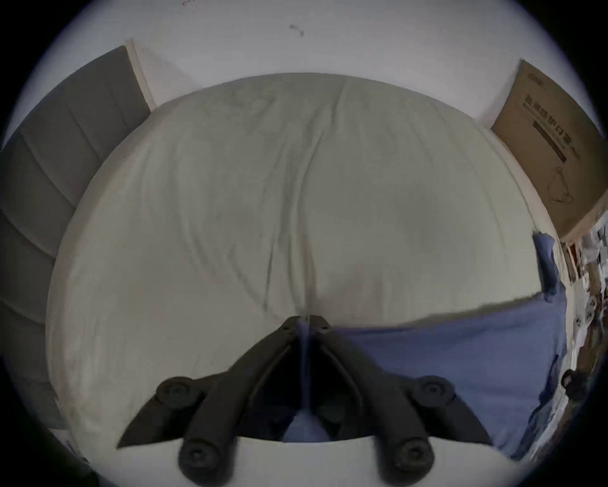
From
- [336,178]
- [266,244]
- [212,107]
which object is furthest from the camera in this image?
[212,107]

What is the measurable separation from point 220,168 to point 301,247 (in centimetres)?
14.2

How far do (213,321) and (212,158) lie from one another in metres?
0.197

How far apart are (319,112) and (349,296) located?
0.291 meters

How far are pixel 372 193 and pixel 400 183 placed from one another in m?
0.044

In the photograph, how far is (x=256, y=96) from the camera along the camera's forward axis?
12.20 inches

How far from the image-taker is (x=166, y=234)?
0.149m

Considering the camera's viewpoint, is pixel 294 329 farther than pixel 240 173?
No

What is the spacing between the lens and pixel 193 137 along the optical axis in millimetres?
235

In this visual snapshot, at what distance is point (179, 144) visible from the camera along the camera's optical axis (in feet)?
0.755

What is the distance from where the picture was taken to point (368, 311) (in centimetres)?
11.9

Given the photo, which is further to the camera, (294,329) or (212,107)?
(212,107)

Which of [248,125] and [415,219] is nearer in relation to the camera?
[415,219]

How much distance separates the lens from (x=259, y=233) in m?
0.148

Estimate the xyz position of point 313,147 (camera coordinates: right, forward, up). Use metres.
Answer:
(0.012, 0.200, 0.118)

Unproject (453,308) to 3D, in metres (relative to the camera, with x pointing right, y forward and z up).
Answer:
(0.130, 0.115, -0.056)

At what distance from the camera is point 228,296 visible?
0.124 meters

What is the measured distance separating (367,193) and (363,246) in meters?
0.059

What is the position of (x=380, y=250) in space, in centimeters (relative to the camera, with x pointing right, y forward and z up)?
(6.2, 14.0, -0.5)

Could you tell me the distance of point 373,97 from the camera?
0.308 metres

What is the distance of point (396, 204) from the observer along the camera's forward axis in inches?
6.34

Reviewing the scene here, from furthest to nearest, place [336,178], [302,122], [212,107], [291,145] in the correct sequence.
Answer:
1. [212,107]
2. [302,122]
3. [291,145]
4. [336,178]

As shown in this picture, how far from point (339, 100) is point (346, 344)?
40.1 cm
